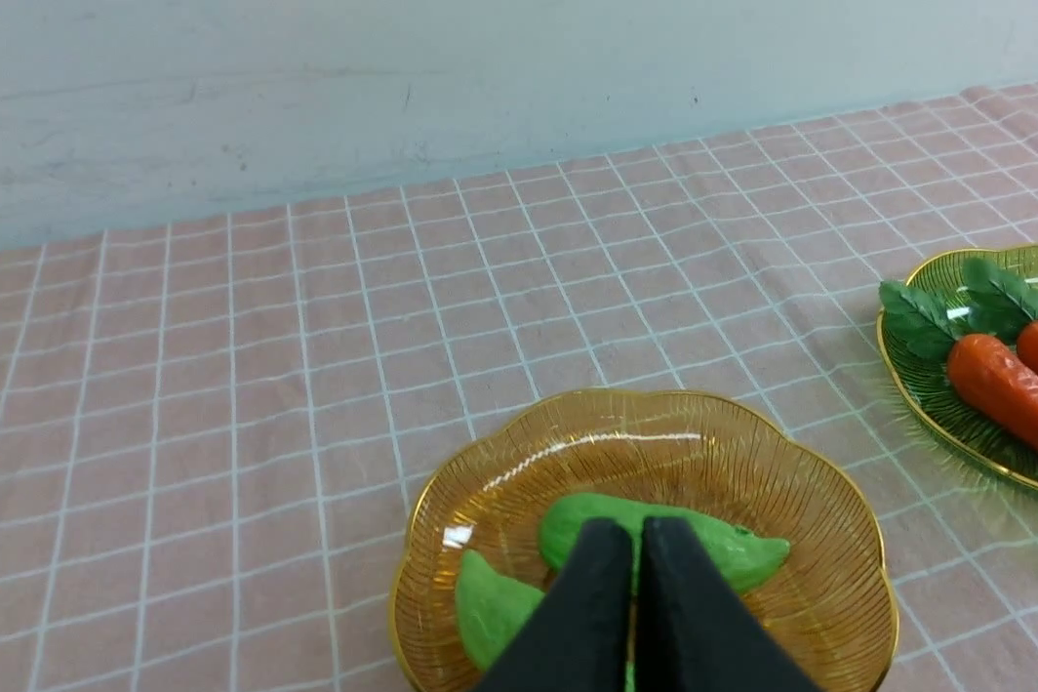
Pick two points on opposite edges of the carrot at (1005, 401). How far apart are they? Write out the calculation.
Physical span ≈ 3.8 cm
Endpoints: (990, 418), (1034, 371)
Span in the image = sqrt((1034 - 990)^2 + (418 - 371)^2) = 64 px
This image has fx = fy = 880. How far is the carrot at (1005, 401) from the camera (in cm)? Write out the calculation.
Distance from the camera = focal length * physical span / span in the image = 880 * 3.8 / 64 = 52.2 cm
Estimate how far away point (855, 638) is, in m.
0.418
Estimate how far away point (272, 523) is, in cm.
48.4
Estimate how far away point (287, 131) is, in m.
0.694
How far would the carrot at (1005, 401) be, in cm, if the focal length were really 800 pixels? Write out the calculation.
Distance from the camera = focal length * physical span / span in the image = 800 * 3.8 / 64 = 47.5 cm
